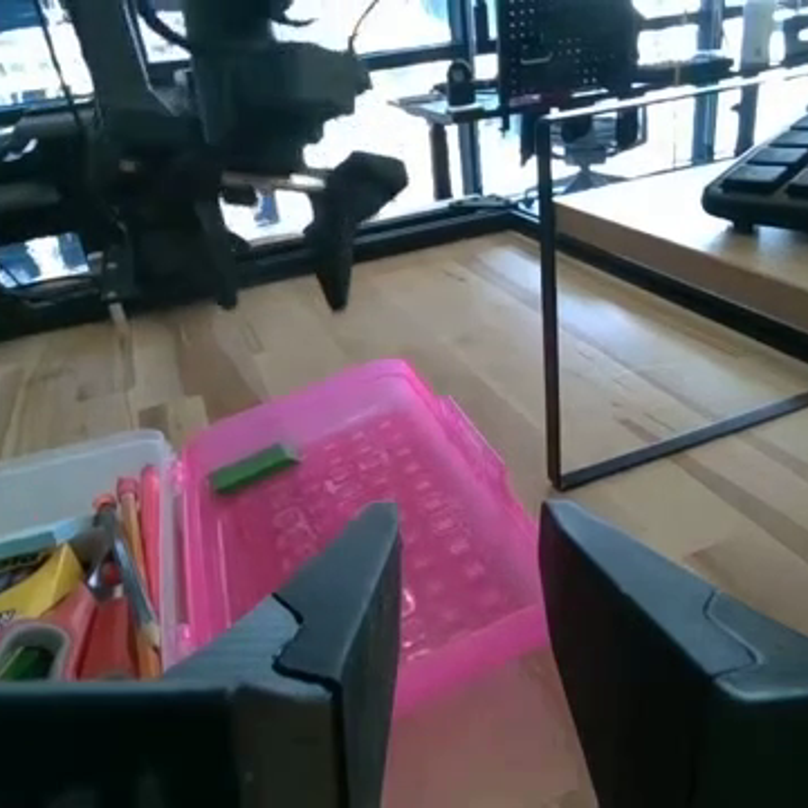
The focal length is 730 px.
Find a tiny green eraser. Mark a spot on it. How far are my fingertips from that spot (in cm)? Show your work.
Where the fingertips would meet: at (481, 530), depth ~ 10.9 cm
Tiny green eraser: at (245, 472), depth ~ 40.1 cm
Forward = object depth - fingertip depth = 40.1 - 10.9 = 29.2 cm
Right of the fingertips ~ -10.1 cm
Down from the fingertips ~ 1.8 cm
Total distance = sqrt(forward**2 + right**2 + down**2) = sqrt(29.2**2 + (-10.1)**2 + 1.8**2) = 30.9 cm
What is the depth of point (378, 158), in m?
0.47
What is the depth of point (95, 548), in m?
0.34
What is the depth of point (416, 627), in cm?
29.4
